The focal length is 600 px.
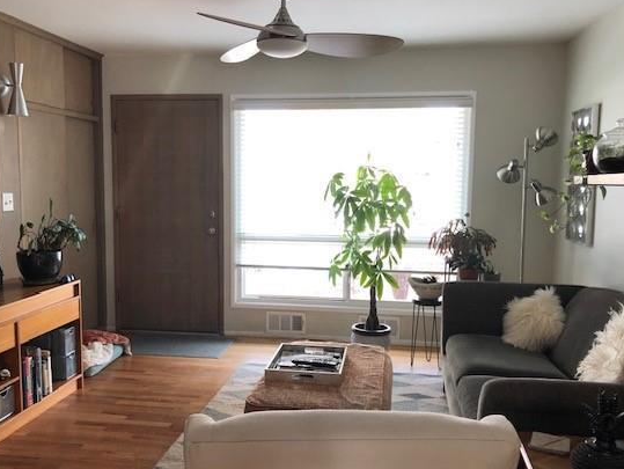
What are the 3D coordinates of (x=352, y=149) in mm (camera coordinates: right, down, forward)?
(336, -702, 5050)

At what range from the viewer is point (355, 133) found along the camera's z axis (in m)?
5.04

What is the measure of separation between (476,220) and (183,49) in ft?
9.06

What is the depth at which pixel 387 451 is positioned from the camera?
4.21 ft

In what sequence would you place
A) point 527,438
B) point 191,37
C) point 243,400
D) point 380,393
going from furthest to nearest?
point 191,37
point 243,400
point 380,393
point 527,438

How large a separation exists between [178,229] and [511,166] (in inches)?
110

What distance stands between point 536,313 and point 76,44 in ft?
12.9

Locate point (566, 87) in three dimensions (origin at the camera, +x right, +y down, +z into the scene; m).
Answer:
(1.96, -1.13, 4.71)

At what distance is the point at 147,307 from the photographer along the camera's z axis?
5384 millimetres

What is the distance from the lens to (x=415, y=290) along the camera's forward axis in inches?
176

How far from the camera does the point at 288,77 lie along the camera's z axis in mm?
5044

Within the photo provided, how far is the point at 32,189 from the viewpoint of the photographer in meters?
4.35

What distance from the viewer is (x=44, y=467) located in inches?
113

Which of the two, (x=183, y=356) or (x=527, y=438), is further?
(x=183, y=356)

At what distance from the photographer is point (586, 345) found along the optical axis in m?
2.90

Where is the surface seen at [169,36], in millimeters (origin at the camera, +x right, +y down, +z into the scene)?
(-1059, -1471, 4508)

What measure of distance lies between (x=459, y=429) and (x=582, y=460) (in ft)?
1.60

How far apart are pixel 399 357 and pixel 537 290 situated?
58.0 inches

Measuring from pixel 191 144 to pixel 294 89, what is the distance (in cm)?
100

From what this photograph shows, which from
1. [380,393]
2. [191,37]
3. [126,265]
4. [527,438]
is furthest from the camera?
[126,265]

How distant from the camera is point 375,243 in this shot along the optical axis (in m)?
4.56

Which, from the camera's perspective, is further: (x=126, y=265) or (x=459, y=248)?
(x=126, y=265)

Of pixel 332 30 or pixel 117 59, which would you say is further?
pixel 117 59
